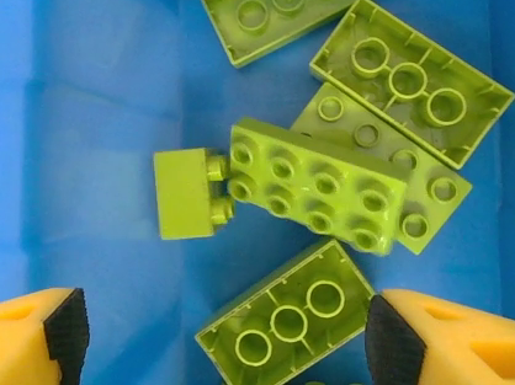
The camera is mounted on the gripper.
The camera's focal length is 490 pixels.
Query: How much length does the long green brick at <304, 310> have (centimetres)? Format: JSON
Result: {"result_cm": 6.2}
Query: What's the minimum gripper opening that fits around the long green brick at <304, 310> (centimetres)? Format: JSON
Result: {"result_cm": 3.3}
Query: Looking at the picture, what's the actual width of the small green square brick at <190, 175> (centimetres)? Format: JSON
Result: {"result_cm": 2.4}
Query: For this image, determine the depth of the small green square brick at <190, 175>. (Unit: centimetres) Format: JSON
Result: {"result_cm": 17.4}
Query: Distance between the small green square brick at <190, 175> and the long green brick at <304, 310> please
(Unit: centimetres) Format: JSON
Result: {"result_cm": 6.4}
